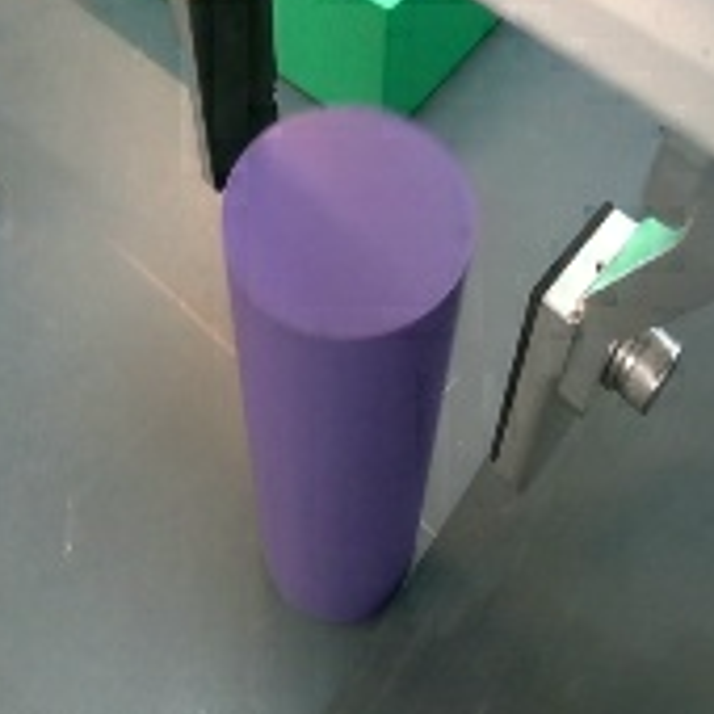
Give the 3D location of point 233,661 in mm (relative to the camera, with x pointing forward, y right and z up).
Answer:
(186, -36, -67)

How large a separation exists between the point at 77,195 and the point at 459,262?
20.9 centimetres

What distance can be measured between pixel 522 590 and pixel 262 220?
0.09 m

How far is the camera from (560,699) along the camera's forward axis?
0.13m

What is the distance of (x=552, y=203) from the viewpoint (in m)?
0.28

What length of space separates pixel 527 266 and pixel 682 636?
6.25 inches

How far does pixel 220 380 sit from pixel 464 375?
87 mm

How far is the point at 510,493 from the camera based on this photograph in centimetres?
18.8

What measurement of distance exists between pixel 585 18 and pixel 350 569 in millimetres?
120

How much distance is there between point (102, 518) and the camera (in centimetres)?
20.6

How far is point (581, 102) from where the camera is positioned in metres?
0.32

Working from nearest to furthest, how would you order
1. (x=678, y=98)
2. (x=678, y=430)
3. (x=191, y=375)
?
(x=678, y=98), (x=678, y=430), (x=191, y=375)

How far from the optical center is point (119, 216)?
0.27 metres

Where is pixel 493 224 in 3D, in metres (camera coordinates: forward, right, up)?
(0.275, 0.056, 0.041)

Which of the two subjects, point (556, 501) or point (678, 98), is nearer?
point (678, 98)

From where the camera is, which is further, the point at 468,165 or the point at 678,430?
the point at 468,165

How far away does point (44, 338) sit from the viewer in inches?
9.46

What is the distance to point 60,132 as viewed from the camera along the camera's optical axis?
29.7 cm

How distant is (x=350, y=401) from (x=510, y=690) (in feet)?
0.19

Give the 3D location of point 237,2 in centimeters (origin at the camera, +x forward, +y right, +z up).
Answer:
(13.2, -2.4, 5.3)

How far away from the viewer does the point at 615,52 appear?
0.08 meters

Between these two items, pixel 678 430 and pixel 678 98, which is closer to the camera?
pixel 678 98

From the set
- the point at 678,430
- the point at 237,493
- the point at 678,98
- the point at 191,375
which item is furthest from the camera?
the point at 191,375
